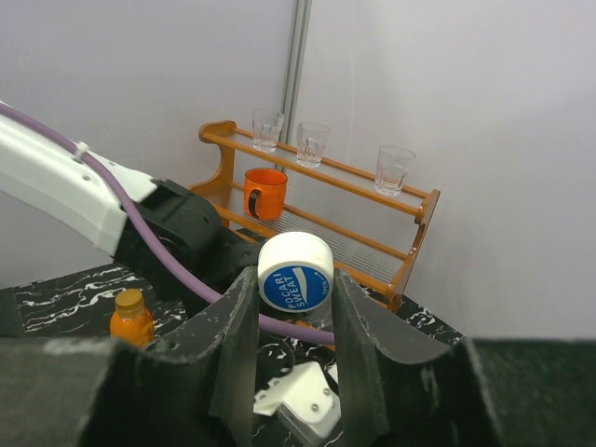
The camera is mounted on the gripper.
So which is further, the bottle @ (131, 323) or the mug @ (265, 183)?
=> the mug
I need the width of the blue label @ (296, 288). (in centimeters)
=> ~2.3 centimetres
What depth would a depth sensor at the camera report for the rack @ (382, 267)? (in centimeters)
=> ~68.4 centimetres
